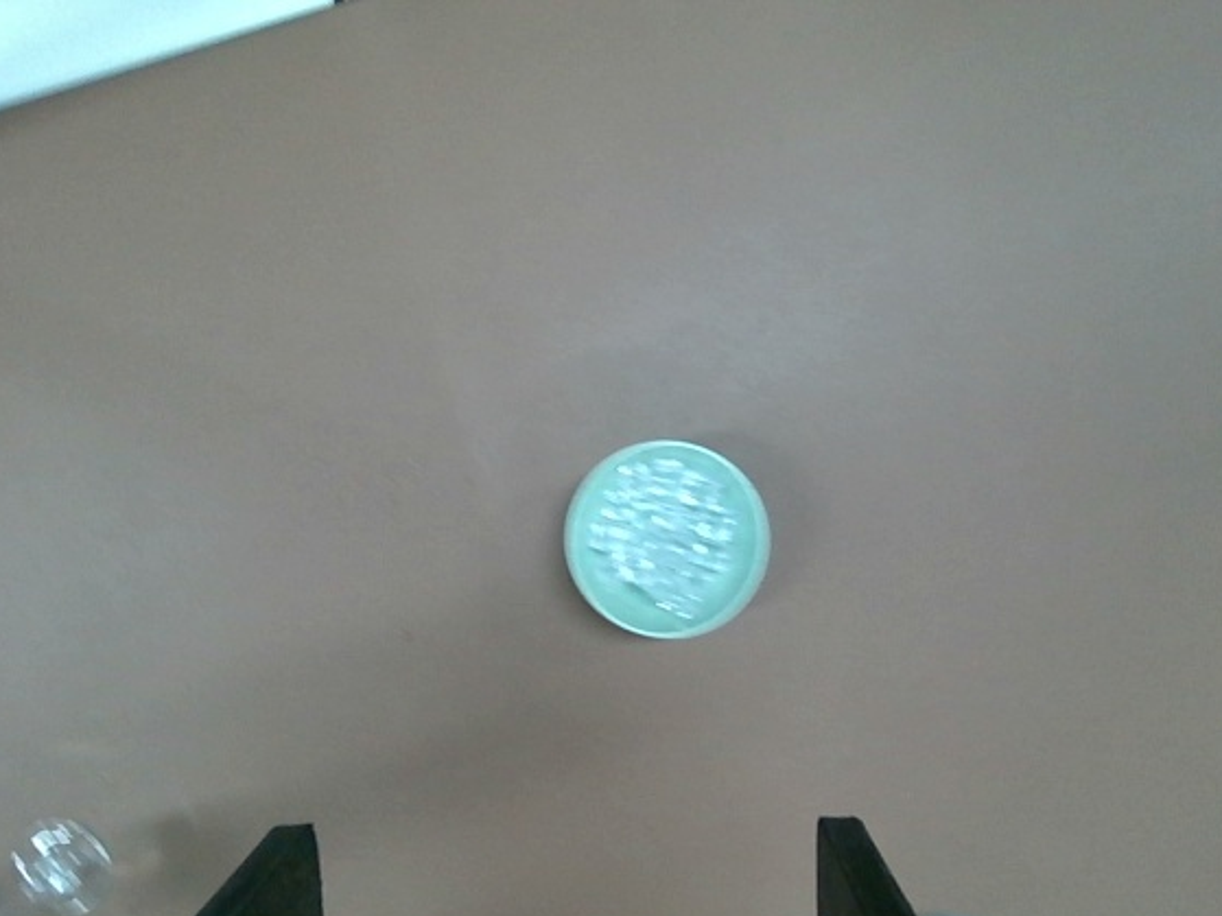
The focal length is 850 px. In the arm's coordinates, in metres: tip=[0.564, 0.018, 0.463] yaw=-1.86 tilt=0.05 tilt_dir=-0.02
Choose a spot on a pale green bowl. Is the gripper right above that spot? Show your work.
Pale green bowl: at (624, 602)
Where the gripper would land: (612, 568)
Error right in the image ≈ 0.008 m
Error up in the image ≈ -0.024 m
Image right, in the arm's axes = (cos(yaw), sin(yaw)) = (cos(-1.86), sin(-1.86)) = (-0.285, -0.958)
Image up, in the arm's axes = (-sin(yaw), cos(yaw)) = (0.958, -0.285)
Move = error right * image right + error up * image up = 0.008 * (-0.285, -0.958) + (-0.024) * (0.958, -0.285) = (-0.025, -0.001) m
Goal = tip + move = (0.564, 0.018) + (-0.025, -0.001) = (0.539, 0.017) m
Distance to move = sqrt((-0.025)^2 + (-0.001)^2) = 0.025 m
Lined up (within 0.02 m)? 0.025 >= 0.02, so no
